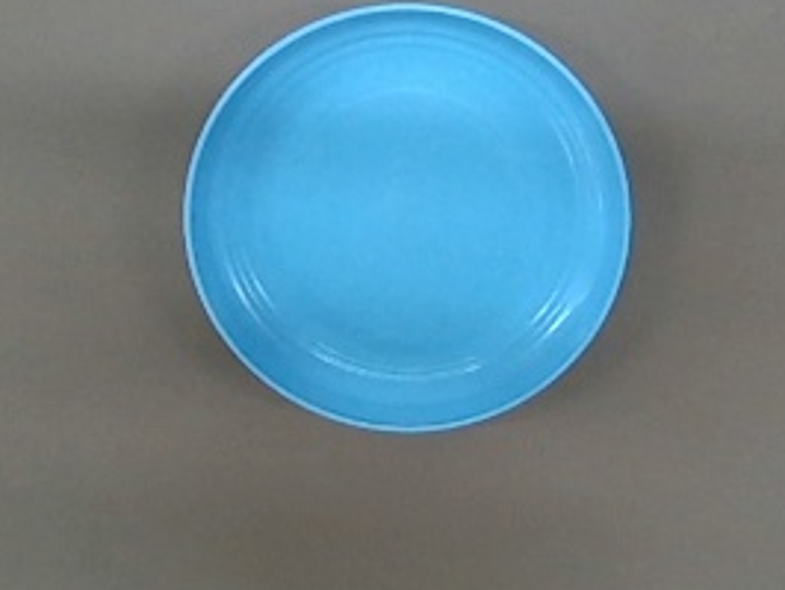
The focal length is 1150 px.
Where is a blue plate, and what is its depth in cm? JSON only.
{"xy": [408, 178], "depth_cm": 52.1}
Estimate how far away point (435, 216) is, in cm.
52.6
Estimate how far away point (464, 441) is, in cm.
56.3
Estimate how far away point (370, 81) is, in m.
0.51
